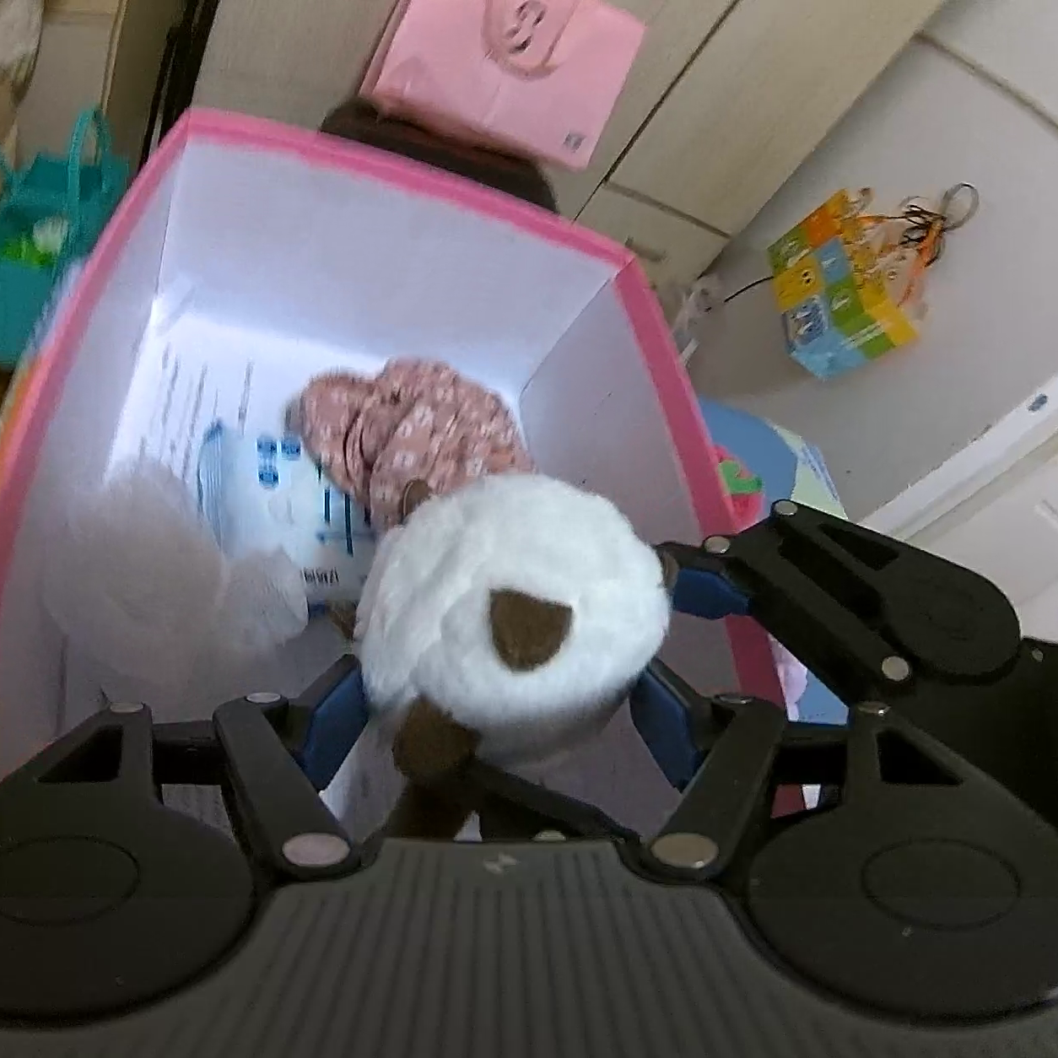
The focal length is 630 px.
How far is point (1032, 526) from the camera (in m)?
0.862
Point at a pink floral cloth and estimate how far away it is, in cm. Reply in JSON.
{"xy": [404, 431], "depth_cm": 21.1}
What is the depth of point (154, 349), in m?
0.246
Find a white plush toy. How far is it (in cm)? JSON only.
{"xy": [515, 591], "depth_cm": 12.6}
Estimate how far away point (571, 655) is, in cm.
12.4
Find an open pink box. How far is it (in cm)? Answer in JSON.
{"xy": [353, 151], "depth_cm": 20.9}
